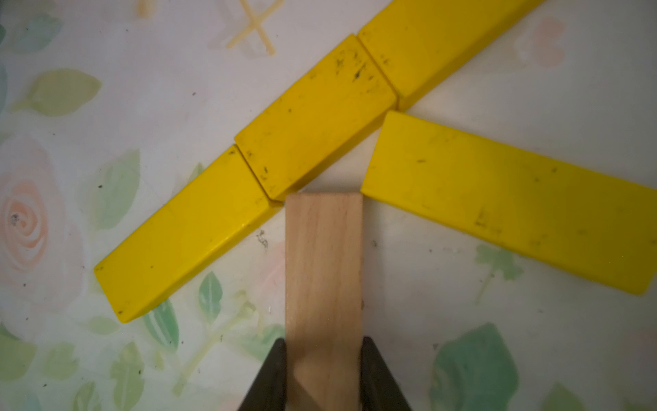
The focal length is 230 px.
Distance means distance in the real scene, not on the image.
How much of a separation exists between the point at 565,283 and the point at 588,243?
1.8cm

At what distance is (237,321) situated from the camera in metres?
0.109

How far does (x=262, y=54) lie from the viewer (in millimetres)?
103

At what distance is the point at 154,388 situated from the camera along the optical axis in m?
0.119

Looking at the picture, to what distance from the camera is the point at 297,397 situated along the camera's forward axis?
0.272 ft

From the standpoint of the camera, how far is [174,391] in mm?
117

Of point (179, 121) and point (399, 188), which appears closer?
point (399, 188)

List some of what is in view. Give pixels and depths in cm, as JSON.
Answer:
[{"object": "pale wood block", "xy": [323, 266], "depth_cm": 8.6}]

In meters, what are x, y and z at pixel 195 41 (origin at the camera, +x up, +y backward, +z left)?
(0.076, -0.108, 0.060)

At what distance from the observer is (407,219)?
0.307ft

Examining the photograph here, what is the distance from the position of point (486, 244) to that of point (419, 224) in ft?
0.085

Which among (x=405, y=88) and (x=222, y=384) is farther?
(x=222, y=384)

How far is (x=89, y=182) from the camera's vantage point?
4.79 inches

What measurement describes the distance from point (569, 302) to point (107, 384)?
219 mm

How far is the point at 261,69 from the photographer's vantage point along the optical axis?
10.3 cm

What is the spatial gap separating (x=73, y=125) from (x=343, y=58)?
14.6cm

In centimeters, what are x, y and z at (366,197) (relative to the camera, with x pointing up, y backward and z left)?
(0.7, -9.6, -1.9)

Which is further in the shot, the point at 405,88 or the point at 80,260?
the point at 80,260
